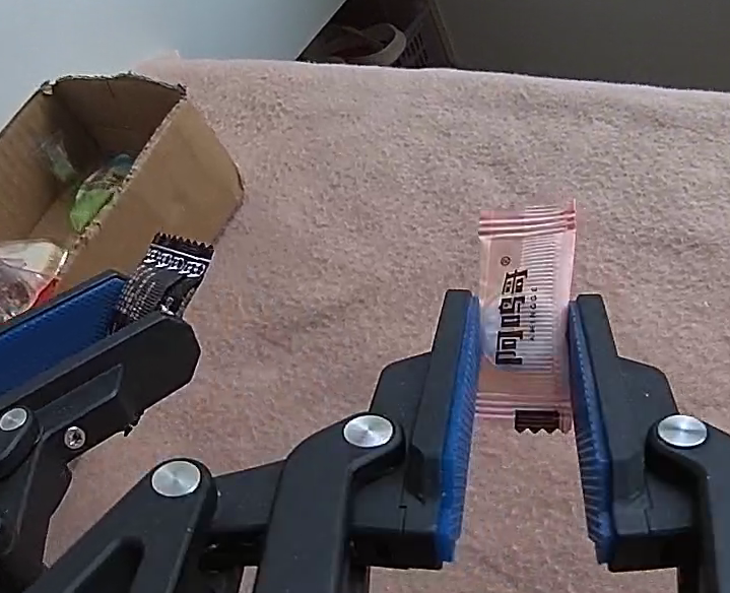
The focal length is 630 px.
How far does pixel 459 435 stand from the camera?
87 mm

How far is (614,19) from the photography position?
0.672m

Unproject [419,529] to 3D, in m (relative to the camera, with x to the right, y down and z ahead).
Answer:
(0.005, 0.029, 0.074)

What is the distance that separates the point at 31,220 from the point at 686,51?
28.54 inches

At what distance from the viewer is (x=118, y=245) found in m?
0.244

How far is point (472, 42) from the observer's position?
83.2 centimetres

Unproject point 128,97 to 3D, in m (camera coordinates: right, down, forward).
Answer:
(-0.130, -0.096, 0.306)

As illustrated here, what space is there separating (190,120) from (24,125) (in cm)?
16.4

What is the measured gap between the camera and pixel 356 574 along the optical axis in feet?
0.236

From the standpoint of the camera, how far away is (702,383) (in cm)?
17.2

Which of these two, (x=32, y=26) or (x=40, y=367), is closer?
(x=40, y=367)

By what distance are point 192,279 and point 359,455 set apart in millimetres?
86

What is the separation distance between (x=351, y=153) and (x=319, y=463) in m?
0.223

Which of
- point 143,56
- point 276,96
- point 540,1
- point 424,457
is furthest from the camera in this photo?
point 540,1

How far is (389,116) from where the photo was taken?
29.0 cm

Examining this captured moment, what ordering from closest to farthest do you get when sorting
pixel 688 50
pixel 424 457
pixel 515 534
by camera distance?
1. pixel 424 457
2. pixel 515 534
3. pixel 688 50

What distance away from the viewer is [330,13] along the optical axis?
0.627 metres

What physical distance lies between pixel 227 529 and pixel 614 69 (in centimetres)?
81.7

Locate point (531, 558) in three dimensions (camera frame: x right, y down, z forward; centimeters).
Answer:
(4.4, 8.0, 17.0)

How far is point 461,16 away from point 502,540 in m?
0.781

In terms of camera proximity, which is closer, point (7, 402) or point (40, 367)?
point (7, 402)

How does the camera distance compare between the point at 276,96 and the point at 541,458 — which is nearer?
the point at 541,458

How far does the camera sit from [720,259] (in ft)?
0.617
